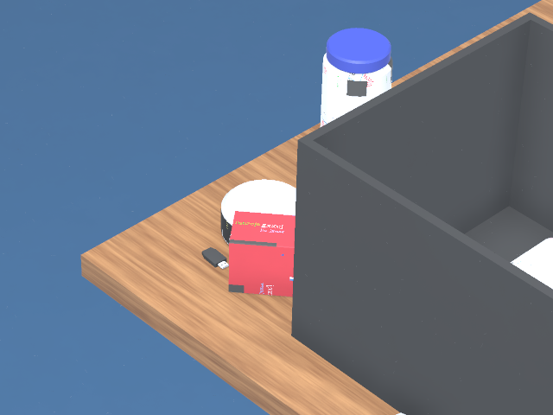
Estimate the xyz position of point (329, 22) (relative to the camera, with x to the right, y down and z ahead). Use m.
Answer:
(0.103, -0.356, 3.793)

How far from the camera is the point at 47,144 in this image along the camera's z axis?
136.22 inches

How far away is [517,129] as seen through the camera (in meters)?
1.886

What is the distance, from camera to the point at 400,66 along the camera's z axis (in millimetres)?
3679

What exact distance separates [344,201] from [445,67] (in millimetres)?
184

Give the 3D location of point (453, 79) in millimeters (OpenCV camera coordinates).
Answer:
(159, -115, 1765)

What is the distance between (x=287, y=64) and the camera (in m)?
3.676

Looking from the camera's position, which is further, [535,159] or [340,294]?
[535,159]

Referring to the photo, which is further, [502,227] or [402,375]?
[502,227]

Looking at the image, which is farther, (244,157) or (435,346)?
(244,157)

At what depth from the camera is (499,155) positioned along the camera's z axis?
1.886 meters

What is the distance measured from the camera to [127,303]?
6.075 feet

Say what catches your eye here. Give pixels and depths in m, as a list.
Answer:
- box (262, 253): 1.804 m

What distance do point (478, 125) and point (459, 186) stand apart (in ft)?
0.210

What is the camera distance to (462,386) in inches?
64.15

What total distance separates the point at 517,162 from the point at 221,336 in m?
0.348

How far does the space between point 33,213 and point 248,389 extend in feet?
5.253

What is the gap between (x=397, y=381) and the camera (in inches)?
66.76
